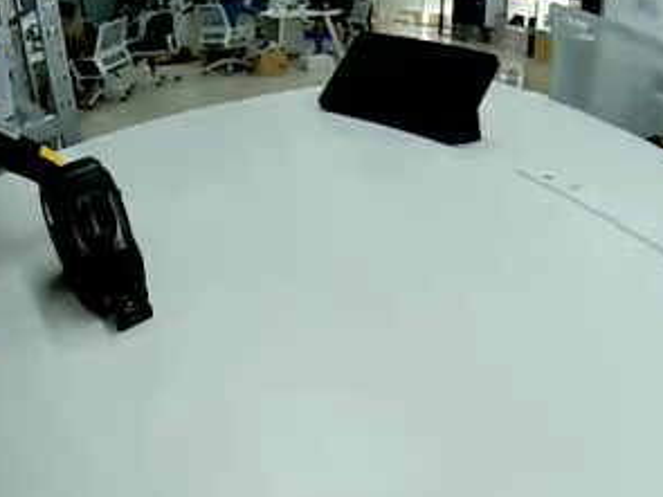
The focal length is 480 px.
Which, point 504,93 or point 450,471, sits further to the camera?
point 504,93

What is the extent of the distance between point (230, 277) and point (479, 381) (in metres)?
0.168

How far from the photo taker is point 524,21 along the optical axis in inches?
200.87

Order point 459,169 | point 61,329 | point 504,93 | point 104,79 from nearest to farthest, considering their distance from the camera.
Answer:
point 61,329
point 459,169
point 504,93
point 104,79

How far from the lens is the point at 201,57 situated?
4.520 meters

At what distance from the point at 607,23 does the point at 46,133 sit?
144.6cm

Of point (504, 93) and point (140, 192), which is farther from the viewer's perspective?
point (504, 93)

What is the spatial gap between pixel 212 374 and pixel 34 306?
149mm

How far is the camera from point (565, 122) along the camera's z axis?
77.9cm

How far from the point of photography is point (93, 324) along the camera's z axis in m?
0.262

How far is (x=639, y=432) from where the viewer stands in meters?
0.214

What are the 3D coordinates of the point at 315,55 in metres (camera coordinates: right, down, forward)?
(-0.106, -2.048, 4.727)

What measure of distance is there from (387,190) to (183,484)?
32.0 centimetres

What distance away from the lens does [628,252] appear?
38.7 cm

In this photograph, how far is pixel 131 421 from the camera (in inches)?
8.02

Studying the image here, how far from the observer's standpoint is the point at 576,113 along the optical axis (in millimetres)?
876

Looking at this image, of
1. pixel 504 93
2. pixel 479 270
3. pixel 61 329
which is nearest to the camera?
pixel 61 329

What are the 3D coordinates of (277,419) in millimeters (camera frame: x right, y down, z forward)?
(-25, 80, 212)

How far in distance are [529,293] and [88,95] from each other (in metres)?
4.546

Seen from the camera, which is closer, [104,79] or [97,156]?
[97,156]

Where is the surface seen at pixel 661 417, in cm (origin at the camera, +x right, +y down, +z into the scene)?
(20.4, 8.5, 22.5)

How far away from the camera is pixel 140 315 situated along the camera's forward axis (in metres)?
0.267

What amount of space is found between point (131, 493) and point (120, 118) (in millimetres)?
3585
